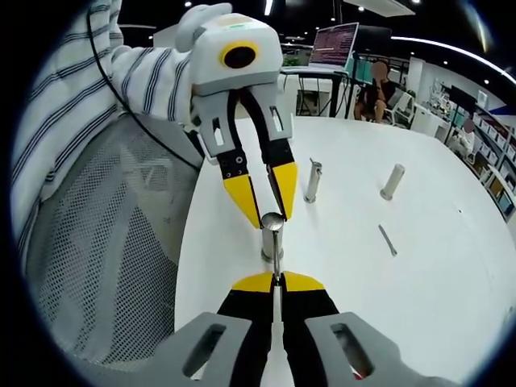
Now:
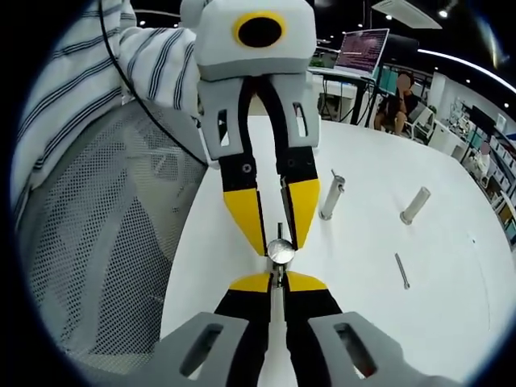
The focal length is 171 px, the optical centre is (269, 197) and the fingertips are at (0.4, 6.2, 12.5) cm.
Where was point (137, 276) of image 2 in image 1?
[147, 282]
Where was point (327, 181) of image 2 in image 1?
[306, 167]
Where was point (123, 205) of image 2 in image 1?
[127, 214]
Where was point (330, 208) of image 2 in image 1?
[313, 191]
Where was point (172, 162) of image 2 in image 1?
[162, 173]
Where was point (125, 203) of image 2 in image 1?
[128, 212]
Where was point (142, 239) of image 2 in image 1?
[147, 246]
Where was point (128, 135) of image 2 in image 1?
[127, 147]
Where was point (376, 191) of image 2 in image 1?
[355, 174]
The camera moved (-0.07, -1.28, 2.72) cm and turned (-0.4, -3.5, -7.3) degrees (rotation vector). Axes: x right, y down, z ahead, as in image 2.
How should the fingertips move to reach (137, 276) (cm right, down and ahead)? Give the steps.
Match in image 1: (147, 282)
Lens distortion: too large to triangulate
Estimated depth ~ 13.8 cm
Right of the camera ~ -15.3 cm
Down from the camera ~ 9.2 cm
Offset = (right, down, depth) - fingertips = (-15.3, 9.2, 13.8) - (0.4, 6.2, 12.5) = (-15.7, 3.0, 1.3) cm
Between the fingers? no
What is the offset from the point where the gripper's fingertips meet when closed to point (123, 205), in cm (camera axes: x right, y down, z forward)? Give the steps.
Match in image 1: (127, 214)
Lens distortion: too large to triangulate
Estimated depth ~ 14.7 cm
Right of the camera ~ -17.1 cm
Down from the camera ~ 0.9 cm
Offset = (right, down, depth) - fingertips = (-17.1, 0.9, 14.7) - (0.4, 6.2, 12.5) = (-17.5, -5.3, 2.2) cm
Between the fingers? no
